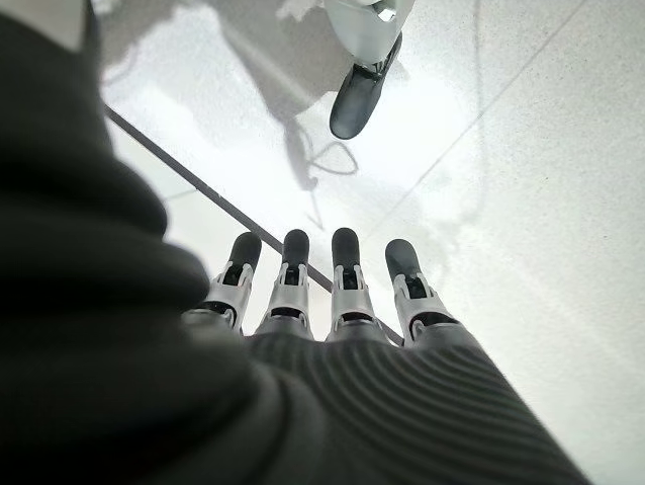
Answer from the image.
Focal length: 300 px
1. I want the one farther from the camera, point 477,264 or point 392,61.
Point 477,264.
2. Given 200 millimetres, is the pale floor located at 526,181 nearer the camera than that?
Nope.
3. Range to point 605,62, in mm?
474 millimetres.
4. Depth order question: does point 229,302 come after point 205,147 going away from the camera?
Nope.
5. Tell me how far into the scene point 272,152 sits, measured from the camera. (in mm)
551 millimetres.
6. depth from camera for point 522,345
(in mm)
624 millimetres.
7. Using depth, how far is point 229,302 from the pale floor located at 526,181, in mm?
588 millimetres.
